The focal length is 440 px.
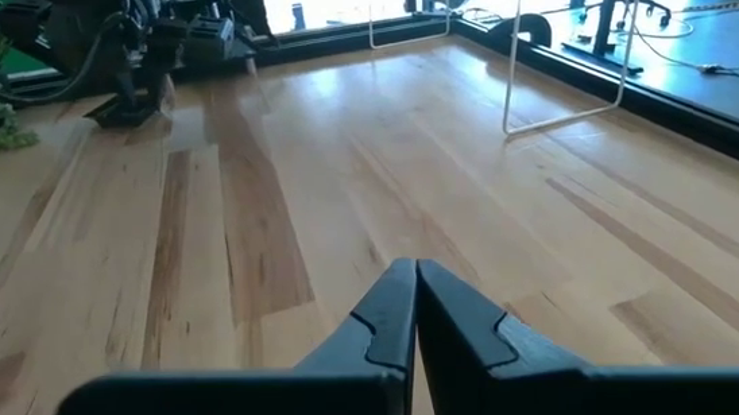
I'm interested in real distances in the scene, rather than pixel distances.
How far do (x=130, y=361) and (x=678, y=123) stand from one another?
42.2 cm

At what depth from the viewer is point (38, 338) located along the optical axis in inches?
9.14

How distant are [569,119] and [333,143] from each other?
0.214 m

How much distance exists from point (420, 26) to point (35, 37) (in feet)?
1.549

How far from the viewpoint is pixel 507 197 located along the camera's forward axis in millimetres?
302

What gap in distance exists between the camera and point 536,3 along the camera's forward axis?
11.157 feet

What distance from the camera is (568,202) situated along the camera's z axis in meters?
0.291

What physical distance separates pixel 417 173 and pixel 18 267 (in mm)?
274

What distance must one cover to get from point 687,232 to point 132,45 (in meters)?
0.428

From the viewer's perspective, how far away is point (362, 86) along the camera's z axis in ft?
1.662

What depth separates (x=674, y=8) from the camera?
3386 mm

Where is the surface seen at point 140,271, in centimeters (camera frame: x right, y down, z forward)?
(-13.9, 3.9, 27.0)

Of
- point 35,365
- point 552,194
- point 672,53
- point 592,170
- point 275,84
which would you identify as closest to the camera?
point 35,365

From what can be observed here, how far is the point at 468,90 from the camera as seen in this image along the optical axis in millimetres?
468

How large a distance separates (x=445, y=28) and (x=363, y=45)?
0.134m

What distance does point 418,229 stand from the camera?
0.924 ft

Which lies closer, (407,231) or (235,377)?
(235,377)

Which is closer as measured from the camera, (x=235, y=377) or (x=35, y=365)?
(x=235, y=377)

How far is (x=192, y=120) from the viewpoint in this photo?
46.5 cm

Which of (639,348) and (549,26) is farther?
(549,26)

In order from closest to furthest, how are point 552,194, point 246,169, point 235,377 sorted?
point 235,377 < point 552,194 < point 246,169

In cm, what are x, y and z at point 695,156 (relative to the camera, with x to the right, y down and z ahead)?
(24.6, -3.8, 32.4)

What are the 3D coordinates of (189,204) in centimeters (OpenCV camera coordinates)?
(-13.3, -0.3, 32.9)
